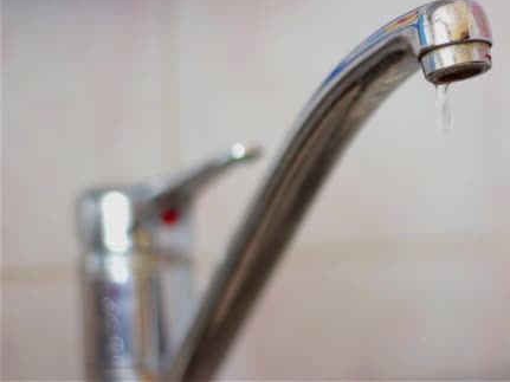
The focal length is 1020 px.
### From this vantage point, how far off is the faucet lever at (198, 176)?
0.568 metres

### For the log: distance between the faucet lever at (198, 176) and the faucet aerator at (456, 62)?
0.250 metres

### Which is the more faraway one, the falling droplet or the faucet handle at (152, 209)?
the faucet handle

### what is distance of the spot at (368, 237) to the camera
0.781 metres

